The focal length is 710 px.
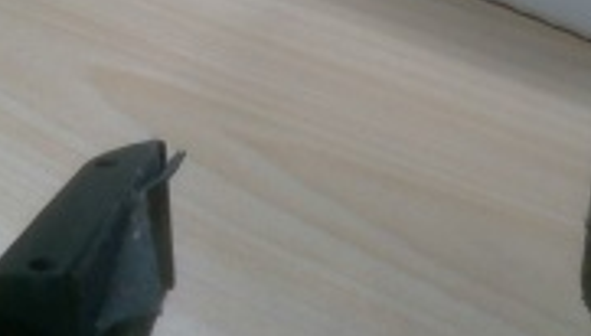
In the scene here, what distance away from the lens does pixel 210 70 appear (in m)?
0.207

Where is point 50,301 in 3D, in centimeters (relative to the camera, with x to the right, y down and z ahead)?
(-2.3, 1.2, 6.7)

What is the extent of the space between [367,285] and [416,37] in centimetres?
9.3

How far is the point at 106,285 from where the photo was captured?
75 mm

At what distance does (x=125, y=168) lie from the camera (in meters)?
0.090

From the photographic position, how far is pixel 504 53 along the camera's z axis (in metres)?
0.218

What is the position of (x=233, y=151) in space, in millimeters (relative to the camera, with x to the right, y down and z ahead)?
(-16, -4, 187)

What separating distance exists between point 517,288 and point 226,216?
70 millimetres

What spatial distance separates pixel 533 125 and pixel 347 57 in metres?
0.058

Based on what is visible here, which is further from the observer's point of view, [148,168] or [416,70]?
[416,70]

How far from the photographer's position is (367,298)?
0.523 feet

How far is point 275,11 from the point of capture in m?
0.226

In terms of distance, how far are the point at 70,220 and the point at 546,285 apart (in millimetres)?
121

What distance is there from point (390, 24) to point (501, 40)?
1.40 inches

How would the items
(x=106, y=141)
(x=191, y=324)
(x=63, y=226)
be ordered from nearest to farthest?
(x=63, y=226)
(x=191, y=324)
(x=106, y=141)

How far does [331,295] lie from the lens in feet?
0.524

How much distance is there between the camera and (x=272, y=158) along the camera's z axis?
0.608 ft

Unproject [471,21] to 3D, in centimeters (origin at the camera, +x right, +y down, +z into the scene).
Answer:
(5.7, -4.8, 22.8)

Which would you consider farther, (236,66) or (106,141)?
(236,66)

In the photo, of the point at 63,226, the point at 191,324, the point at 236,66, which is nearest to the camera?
the point at 63,226

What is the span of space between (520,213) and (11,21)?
0.523 feet

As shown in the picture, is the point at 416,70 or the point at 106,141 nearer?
the point at 106,141

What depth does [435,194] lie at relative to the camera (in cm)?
18.0
